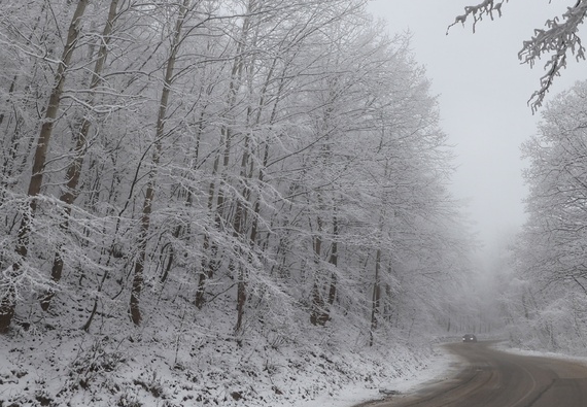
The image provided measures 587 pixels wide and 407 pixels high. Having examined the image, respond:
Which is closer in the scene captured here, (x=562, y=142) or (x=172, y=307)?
(x=172, y=307)

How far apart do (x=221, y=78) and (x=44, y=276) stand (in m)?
6.88

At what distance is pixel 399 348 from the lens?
1966cm

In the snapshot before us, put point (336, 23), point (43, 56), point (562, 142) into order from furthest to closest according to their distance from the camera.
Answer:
1. point (562, 142)
2. point (336, 23)
3. point (43, 56)

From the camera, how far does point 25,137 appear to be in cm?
757

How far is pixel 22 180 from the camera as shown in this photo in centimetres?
926

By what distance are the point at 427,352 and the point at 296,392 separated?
16.5 meters

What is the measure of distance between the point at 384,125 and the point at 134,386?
38.6 feet

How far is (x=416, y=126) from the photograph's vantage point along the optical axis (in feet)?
58.2

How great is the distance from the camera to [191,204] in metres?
10.3

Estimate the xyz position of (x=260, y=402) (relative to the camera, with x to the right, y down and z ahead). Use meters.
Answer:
(-0.74, 4.35, 9.43)

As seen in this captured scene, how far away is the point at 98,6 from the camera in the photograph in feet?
31.4

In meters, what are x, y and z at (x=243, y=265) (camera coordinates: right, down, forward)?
(-1.19, 1.46, 10.07)

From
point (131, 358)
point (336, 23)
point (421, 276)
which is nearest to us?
point (131, 358)

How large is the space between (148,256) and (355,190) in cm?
639

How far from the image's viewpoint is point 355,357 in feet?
49.8

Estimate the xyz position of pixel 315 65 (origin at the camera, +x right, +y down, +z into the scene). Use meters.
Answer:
(0.70, -4.41, 13.36)

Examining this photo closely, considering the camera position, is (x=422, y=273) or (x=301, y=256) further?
(x=422, y=273)

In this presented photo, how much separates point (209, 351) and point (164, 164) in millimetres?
4586

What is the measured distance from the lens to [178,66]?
1184 cm

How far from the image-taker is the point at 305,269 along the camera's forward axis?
14.7 meters

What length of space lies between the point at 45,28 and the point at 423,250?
56.2ft
